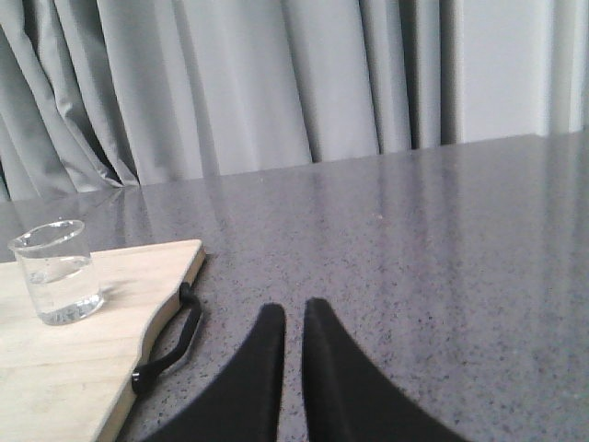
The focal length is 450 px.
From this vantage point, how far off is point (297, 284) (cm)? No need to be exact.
The camera is 36 cm from point (297, 284).
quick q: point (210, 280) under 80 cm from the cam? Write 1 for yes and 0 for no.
1
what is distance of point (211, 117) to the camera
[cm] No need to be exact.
About 75 cm from the camera.
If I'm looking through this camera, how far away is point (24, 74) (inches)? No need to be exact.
The depth is 27 in.
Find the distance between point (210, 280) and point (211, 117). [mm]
It comes to 425 mm.
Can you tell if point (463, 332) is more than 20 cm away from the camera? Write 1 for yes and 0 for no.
1
